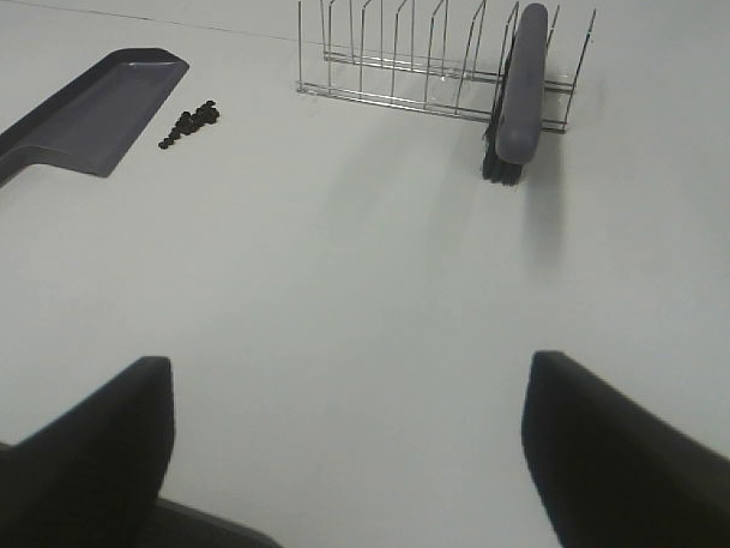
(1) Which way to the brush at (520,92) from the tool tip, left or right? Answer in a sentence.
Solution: To line up with the brush at (520,92), the gripper must shift right.
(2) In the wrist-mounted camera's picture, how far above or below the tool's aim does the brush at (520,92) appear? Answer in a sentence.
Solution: In the tool frame, the up-or-down offset from the tool line to the brush at (520,92) is 0.6 inches up.
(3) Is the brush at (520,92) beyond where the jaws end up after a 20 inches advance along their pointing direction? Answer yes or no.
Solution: no
